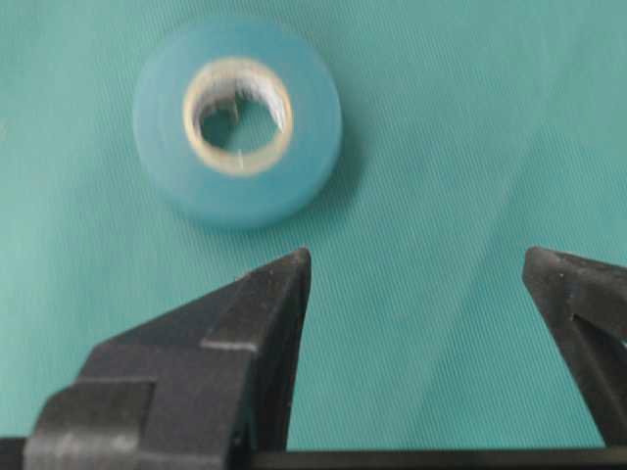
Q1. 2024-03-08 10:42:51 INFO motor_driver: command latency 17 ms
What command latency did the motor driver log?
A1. The motor driver logged a command latency of 17 ms.

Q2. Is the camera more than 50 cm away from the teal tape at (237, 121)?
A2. No

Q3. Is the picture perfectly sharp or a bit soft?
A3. A bit soft

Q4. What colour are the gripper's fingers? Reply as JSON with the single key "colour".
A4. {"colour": "black"}

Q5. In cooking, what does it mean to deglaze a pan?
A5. Adding liquid to loosen browned bits

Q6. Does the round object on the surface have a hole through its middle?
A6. Yes, it does.

